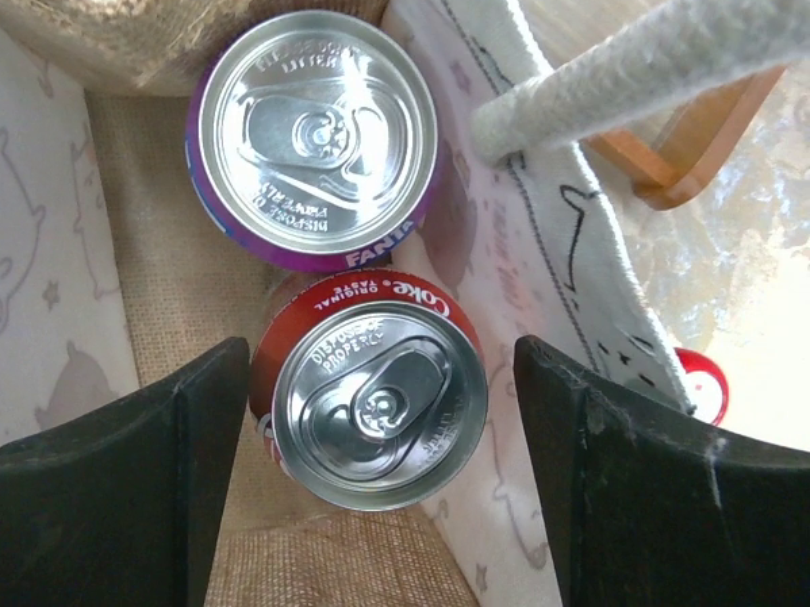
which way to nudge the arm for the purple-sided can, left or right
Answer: Left
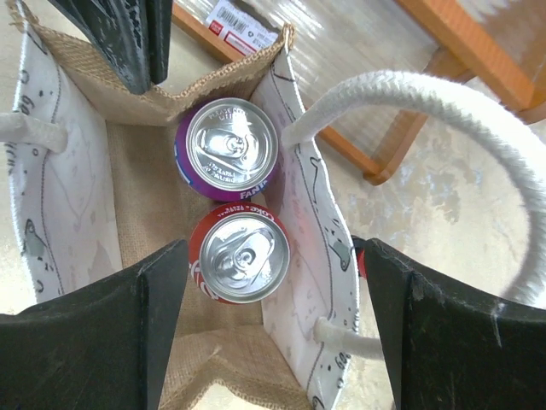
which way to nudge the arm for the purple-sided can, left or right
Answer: Left
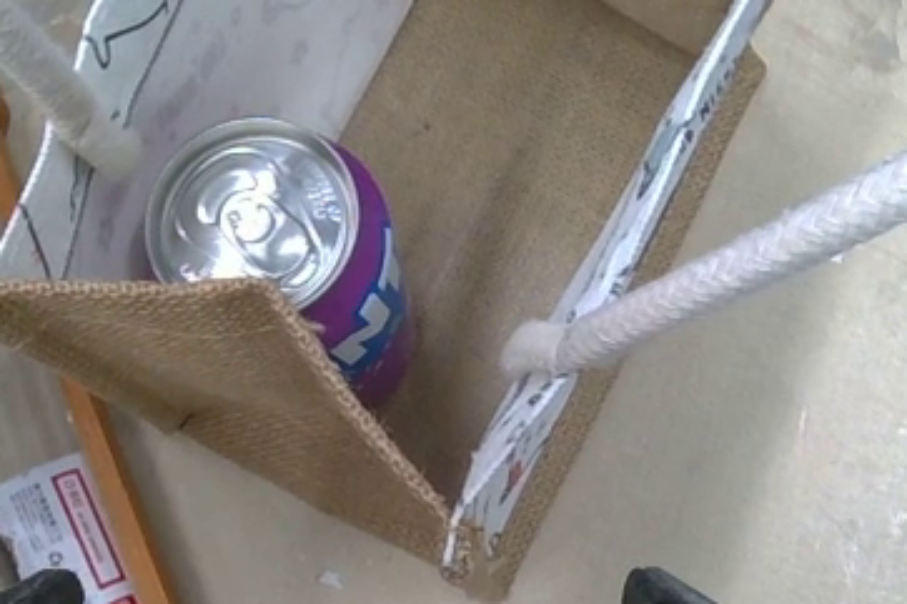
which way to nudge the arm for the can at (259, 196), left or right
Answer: Left
